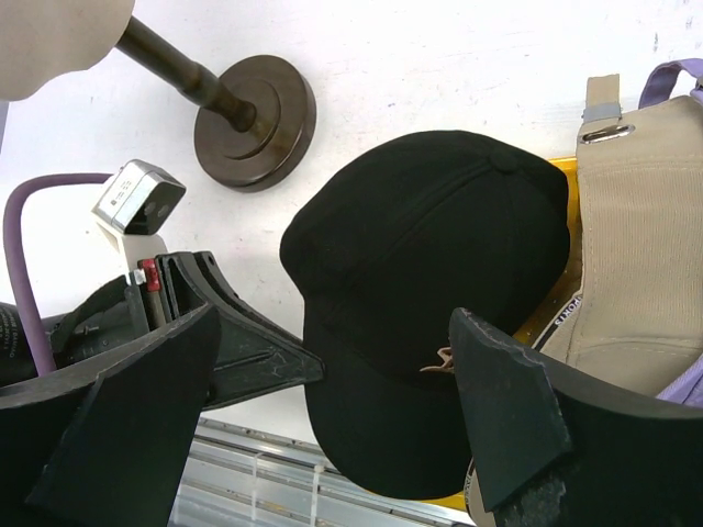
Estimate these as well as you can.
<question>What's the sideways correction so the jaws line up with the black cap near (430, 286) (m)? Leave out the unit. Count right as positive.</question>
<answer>+0.053</answer>
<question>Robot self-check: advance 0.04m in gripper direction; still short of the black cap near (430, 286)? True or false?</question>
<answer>True.</answer>
